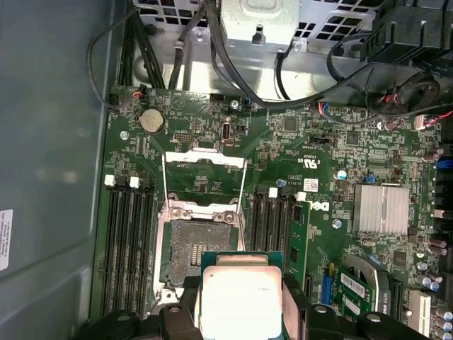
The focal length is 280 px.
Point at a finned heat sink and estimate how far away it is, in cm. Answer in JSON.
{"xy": [382, 208], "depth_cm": 24.3}
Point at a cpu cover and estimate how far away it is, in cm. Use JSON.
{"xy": [206, 158], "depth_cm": 24.9}
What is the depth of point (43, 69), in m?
0.151
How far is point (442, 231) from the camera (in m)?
0.251
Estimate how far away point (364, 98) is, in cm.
24.9
